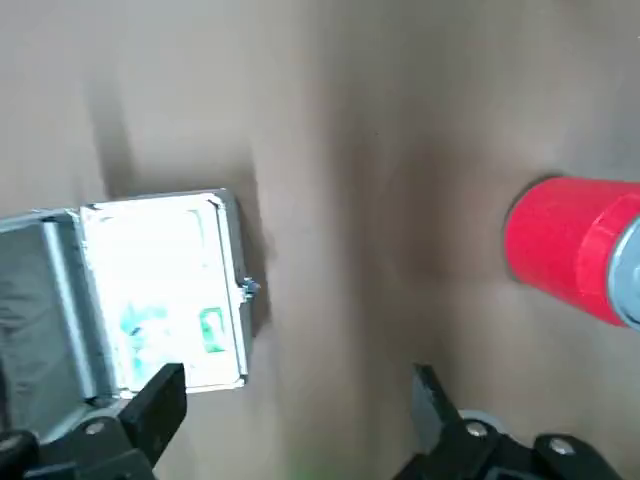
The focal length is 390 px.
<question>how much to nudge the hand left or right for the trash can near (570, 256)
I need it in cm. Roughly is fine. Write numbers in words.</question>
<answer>Thirty-one centimetres right.</answer>
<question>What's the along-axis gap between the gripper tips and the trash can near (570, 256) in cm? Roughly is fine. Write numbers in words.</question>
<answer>Thirty-two centimetres.</answer>
